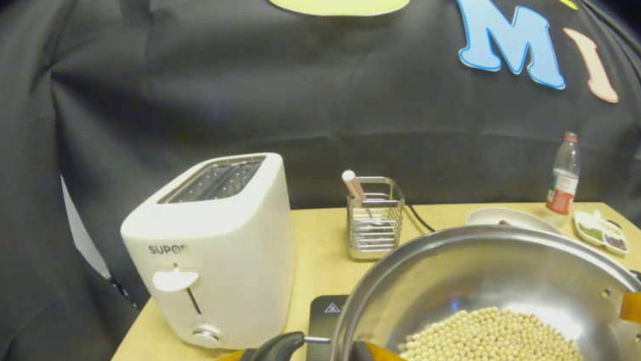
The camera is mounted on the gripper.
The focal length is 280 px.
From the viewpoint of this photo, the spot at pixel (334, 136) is 52.0 cm away.
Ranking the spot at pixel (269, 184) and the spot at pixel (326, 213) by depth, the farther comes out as the spot at pixel (326, 213).
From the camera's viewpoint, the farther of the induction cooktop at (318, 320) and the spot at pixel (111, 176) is the spot at pixel (111, 176).
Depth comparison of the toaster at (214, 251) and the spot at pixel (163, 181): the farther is the spot at pixel (163, 181).
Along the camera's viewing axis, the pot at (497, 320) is 18.2 cm out.
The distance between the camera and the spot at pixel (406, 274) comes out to 19.4 cm.
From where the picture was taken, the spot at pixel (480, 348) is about 15.4 cm away.
